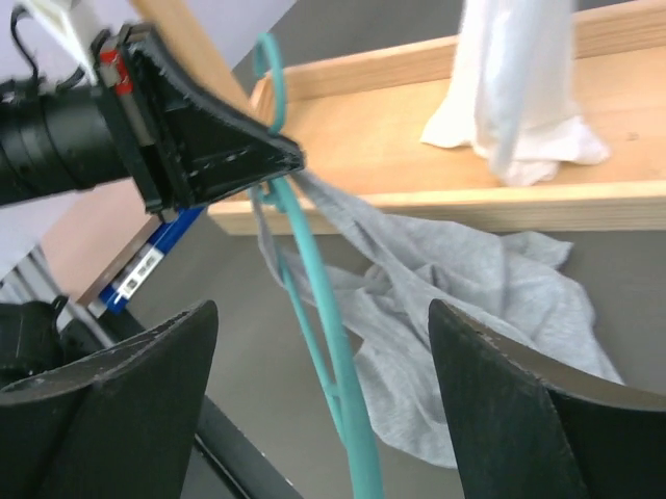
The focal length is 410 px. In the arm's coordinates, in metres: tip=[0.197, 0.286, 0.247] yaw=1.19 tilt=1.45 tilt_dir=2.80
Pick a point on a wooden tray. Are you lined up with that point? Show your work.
Wooden tray: at (361, 108)
Where the gripper would land if it went straight down: (414, 412)
Gap right in the picture ≈ -0.029 m
Gap up in the picture ≈ 0.385 m
Picture right, in the arm's axes = (cos(yaw), sin(yaw)) = (cos(1.19), sin(1.19)) = (0.372, 0.928)
Picture up, in the arm's axes = (-sin(yaw), cos(yaw)) = (-0.928, 0.372)
Move = gap right · picture right + gap up · picture up = -0.029 · (0.372, 0.928) + 0.385 · (-0.928, 0.372) = (-0.368, 0.116) m
Goal = tip + move = (0.197, 0.286) + (-0.368, 0.116) = (-0.171, 0.402) m
Distance to move = √((-0.368)² + 0.116²) = 0.386 m
Lined up (within 0.02 m)? 0.386 ≥ 0.02, so no
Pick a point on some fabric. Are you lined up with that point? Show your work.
Fabric: at (503, 280)
Where the gripper would land if it went straight down: (414, 412)
Gap right in the picture ≈ 0.084 m
Gap up in the picture ≈ 0.093 m
Picture right, in the arm's axes = (cos(yaw), sin(yaw)) = (cos(1.19), sin(1.19)) = (0.372, 0.928)
Picture up, in the arm's axes = (-sin(yaw), cos(yaw)) = (-0.928, 0.372)
Move = gap right · picture right + gap up · picture up = 0.084 · (0.372, 0.928) + 0.093 · (-0.928, 0.372) = (-0.055, 0.113) m
Goal = tip + move = (0.197, 0.286) + (-0.055, 0.113) = (0.142, 0.399) m
Distance to move = √((-0.055)² + 0.113²) = 0.126 m
Lined up (within 0.02 m)? 0.126 ≥ 0.02, so no
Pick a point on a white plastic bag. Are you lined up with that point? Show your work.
White plastic bag: at (510, 108)
Where the gripper would land if it went straight down: (414, 412)
Gap right in the picture ≈ 0.104 m
Gap up in the picture ≈ 0.167 m
Picture right, in the arm's axes = (cos(yaw), sin(yaw)) = (cos(1.19), sin(1.19)) = (0.372, 0.928)
Picture up, in the arm's axes = (-sin(yaw), cos(yaw)) = (-0.928, 0.372)
Move = gap right · picture right + gap up · picture up = 0.104 · (0.372, 0.928) + 0.167 · (-0.928, 0.372) = (-0.116, 0.159) m
Goal = tip + move = (0.197, 0.286) + (-0.116, 0.159) = (0.081, 0.445) m
Distance to move = √((-0.116)² + 0.159²) = 0.197 m
Lined up (within 0.02 m)? 0.197 ≥ 0.02, so no
